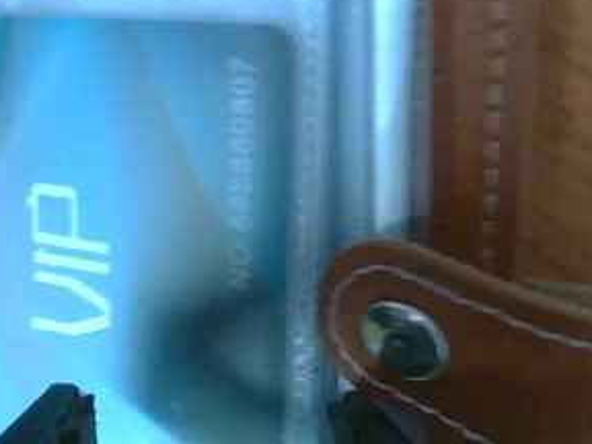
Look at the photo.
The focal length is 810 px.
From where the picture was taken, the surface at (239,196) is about 91 millimeters away.
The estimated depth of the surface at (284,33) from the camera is 84 millimeters.
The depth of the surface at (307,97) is 85 millimeters.
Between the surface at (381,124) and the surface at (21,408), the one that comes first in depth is the surface at (381,124).
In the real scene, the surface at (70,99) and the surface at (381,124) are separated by 38 millimeters, point to point.
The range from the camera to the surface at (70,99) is 96 millimeters.
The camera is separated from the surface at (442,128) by 87 millimeters.
